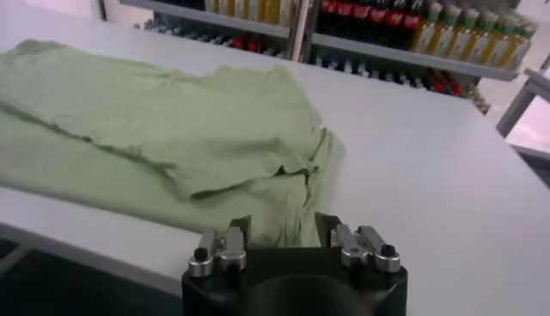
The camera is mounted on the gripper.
[request] Depth of the spot at pixel <459, 208> from the viewer? (in meters) A rough figure will do.
[reply] 0.33m
[request] Depth of the spot at pixel <241, 47> from the viewer? (in meters) A rough figure will do.
[reply] 1.40m
[request] Depth of the spot at pixel <525, 38> from the viewer? (in meters) A rough figure will do.
[reply] 1.14m
[request] Depth of the spot at pixel <67, 103> from the viewer? (in meters) A rough figure will do.
[reply] 0.40m
